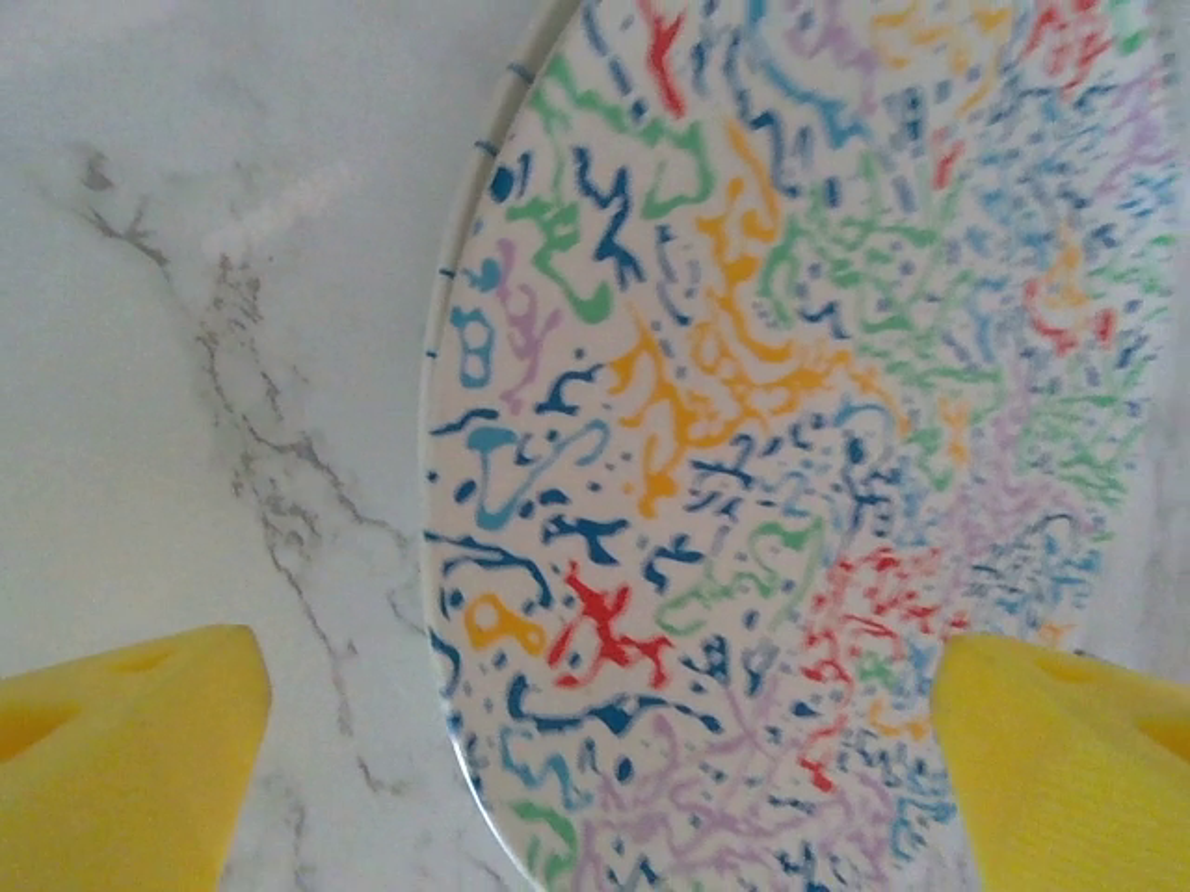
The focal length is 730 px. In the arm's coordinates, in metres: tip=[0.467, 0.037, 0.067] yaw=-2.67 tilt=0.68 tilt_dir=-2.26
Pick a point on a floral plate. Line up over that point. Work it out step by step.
Floral plate: at (781, 465)
Where the gripper would land: (501, 593)
Offset right in the picture ≈ 0.068 m
Offset up in the picture ≈ 0.009 m
Picture right, in the arm's axes = (cos(yaw), sin(yaw)) = (cos(-2.67), sin(-2.67)) = (-0.891, -0.454)
Picture up, in the arm's axes = (-sin(yaw), cos(yaw)) = (0.454, -0.891)
Move = offset right · picture right + offset up · picture up = 0.068 · (-0.891, -0.454) + 0.009 · (0.454, -0.891) = (-0.057, -0.039) m
Goal = tip + move = (0.467, 0.037) + (-0.057, -0.039) = (0.410, -0.002) m
Distance to move = √((-0.057)² + (-0.039)²) = 0.069 m
Already lined up (within 0.02 m)? 0.069 ≥ 0.02, so no
